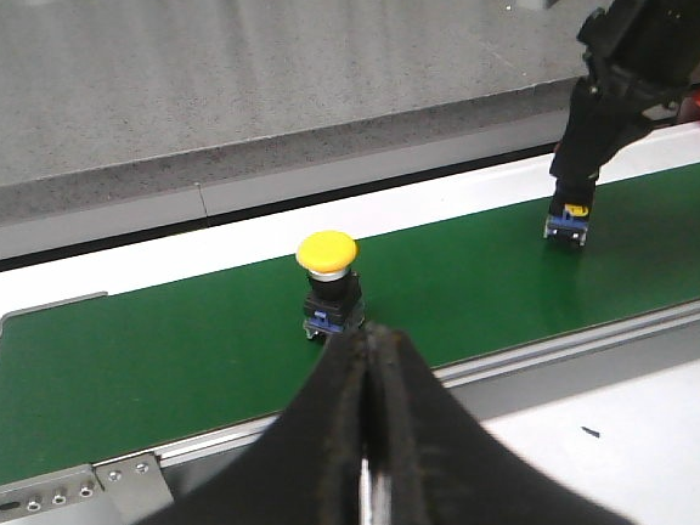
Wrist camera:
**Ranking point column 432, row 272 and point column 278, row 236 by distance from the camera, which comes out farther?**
point column 278, row 236

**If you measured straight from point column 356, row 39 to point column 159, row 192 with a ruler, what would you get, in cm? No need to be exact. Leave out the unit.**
36

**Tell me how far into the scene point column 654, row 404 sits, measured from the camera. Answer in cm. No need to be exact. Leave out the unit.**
43

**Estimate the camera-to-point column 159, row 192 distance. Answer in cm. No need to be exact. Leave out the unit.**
60

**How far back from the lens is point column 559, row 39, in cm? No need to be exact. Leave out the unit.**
75

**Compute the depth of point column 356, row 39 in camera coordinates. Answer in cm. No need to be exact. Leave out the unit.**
79

